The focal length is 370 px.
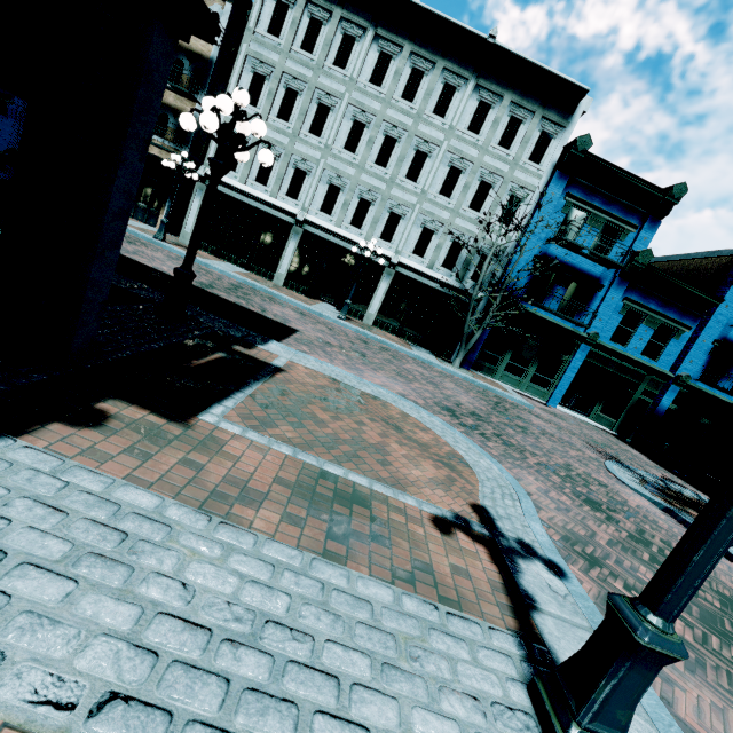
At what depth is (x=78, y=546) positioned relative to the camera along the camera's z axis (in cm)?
193

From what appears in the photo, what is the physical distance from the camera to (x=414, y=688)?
198 cm

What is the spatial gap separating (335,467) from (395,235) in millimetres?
16297

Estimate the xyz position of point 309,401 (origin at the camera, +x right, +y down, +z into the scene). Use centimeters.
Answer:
(-82, 51, 533)

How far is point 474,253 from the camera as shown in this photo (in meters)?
18.1

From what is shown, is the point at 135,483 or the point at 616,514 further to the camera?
the point at 616,514

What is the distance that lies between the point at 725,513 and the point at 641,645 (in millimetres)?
771

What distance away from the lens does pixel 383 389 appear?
8047 mm

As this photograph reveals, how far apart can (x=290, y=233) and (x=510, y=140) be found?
445 inches

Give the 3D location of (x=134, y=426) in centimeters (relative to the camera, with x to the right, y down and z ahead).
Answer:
(-198, 51, 312)

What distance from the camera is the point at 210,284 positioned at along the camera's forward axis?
1155cm

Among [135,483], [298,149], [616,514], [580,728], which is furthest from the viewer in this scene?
[298,149]

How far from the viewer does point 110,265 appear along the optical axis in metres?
3.54

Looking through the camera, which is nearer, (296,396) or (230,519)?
(230,519)

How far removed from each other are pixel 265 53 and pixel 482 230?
1268 cm

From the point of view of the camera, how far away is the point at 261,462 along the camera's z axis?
3.41 m

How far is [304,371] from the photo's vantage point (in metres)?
6.61

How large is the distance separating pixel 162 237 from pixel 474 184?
1433 centimetres

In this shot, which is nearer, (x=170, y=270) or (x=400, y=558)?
(x=400, y=558)

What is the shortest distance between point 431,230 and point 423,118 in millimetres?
4917

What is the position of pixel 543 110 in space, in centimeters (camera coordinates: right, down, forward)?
(808, -1169, 1673)

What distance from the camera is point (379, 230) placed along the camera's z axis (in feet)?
59.5

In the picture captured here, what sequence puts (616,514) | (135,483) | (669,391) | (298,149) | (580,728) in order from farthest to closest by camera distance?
1. (669,391)
2. (298,149)
3. (616,514)
4. (135,483)
5. (580,728)
